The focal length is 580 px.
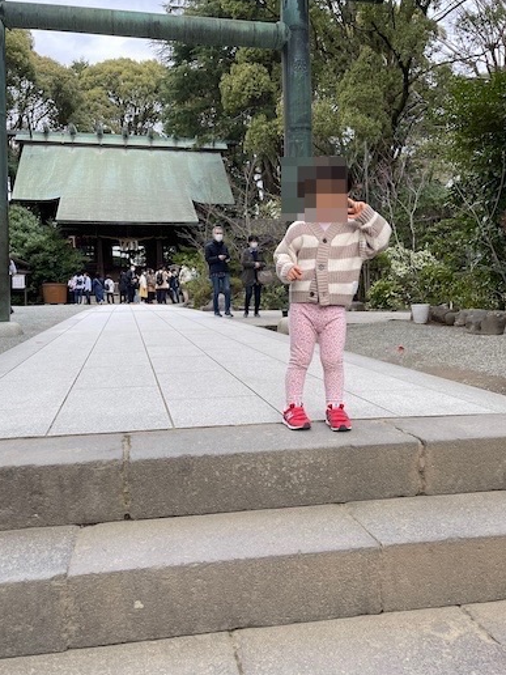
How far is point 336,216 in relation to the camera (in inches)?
100.0

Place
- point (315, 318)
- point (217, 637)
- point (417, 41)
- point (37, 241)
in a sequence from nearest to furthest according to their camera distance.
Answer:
point (217, 637)
point (315, 318)
point (417, 41)
point (37, 241)

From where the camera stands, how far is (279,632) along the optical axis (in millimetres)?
1787

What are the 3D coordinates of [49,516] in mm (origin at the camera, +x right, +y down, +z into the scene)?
(-719, 629, 2038)

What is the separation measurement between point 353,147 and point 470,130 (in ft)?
27.0

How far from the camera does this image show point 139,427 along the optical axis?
8.71ft

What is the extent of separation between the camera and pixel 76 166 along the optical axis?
2807 cm

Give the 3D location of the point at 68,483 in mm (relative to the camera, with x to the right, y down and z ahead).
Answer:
(-654, 517, 2049)

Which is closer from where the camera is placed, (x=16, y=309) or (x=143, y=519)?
(x=143, y=519)

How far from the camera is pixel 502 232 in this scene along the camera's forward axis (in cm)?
839

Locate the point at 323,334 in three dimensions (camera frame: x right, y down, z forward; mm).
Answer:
(329, -15, 2683)

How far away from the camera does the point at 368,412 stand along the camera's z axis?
2930 mm

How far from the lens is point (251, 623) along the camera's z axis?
1.82 metres

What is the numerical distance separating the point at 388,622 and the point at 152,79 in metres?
41.8

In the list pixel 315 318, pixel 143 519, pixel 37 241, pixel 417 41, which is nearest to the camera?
pixel 143 519

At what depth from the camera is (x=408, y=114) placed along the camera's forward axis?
1873cm

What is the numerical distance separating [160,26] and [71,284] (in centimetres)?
1822

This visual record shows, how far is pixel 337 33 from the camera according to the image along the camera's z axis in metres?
17.3

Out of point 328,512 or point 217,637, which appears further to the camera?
point 328,512

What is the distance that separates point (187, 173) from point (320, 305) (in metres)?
27.4

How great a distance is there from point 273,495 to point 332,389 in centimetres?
70

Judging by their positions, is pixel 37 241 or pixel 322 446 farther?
pixel 37 241

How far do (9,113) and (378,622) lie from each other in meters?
37.0
